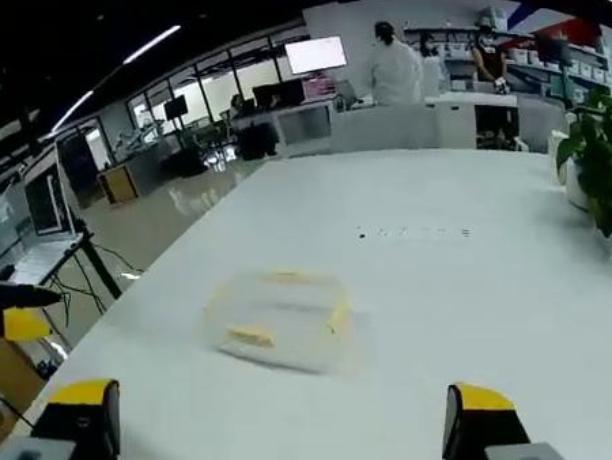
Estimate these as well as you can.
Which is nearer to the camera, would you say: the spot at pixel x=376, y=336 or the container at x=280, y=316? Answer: the spot at pixel x=376, y=336
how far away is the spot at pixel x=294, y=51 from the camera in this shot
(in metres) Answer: 2.448 metres
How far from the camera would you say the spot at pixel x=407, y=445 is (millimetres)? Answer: 213 millimetres
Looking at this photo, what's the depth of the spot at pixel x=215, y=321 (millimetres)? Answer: 429 millimetres
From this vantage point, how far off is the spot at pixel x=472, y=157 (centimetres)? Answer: 84.4 centimetres
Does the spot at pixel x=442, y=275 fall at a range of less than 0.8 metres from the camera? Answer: yes
